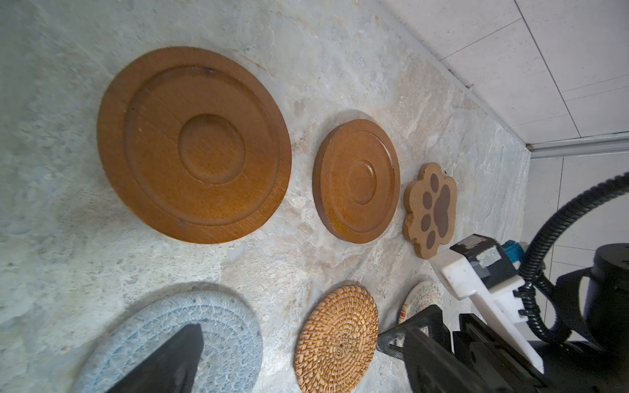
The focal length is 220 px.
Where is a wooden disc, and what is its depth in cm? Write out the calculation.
Pixel: (195, 141)
Edges: (130, 209), (258, 81)
Apparent size = √((258 - 130)² + (209 - 81)²) = 181 px
True size ≈ 10.6 cm
Depth = focal length · true size / apparent size = 220 · 10.6 / 181 = 12.9 cm
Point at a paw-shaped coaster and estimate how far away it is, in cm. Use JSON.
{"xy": [431, 193], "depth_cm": 28.8}
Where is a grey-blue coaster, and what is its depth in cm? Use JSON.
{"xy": [230, 363], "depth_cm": 15.7}
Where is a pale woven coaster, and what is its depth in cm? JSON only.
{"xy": [335, 351], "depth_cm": 21.6}
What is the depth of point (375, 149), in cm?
22.0
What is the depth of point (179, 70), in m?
0.127
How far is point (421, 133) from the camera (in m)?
0.280
